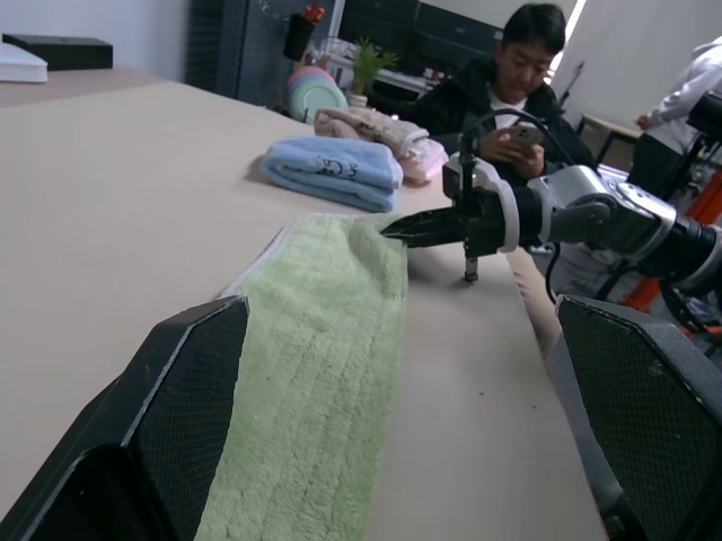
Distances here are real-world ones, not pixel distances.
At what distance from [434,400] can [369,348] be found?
5.2 centimetres

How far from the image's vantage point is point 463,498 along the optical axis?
0.683ft

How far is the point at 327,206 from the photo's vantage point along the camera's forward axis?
0.498 m

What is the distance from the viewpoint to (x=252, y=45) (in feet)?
3.788

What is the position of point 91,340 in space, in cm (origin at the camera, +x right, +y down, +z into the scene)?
(-14.1, 3.6, 23.2)

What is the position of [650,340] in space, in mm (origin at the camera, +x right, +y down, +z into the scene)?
(48, 11, 72)

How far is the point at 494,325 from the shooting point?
36.1 centimetres

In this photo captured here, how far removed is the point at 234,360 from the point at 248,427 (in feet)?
0.429

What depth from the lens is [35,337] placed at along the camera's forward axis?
0.739 ft

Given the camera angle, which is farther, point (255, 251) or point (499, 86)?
point (499, 86)

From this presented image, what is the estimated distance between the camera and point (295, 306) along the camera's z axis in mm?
299

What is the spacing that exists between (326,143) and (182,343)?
519 millimetres

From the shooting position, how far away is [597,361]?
0.086m

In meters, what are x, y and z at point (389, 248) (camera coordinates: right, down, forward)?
(0.028, -0.022, 0.402)

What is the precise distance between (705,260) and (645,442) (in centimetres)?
39.9

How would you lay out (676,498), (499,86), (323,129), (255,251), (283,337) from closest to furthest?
(676,498)
(283,337)
(255,251)
(323,129)
(499,86)

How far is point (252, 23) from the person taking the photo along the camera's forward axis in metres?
1.116

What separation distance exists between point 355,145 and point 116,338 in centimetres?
40.0

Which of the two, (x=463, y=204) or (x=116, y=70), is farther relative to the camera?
(x=116, y=70)

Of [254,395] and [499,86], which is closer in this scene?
[254,395]

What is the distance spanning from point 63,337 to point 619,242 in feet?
1.383

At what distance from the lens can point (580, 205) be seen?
0.370 meters

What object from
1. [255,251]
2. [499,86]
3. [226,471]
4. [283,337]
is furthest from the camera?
[499,86]
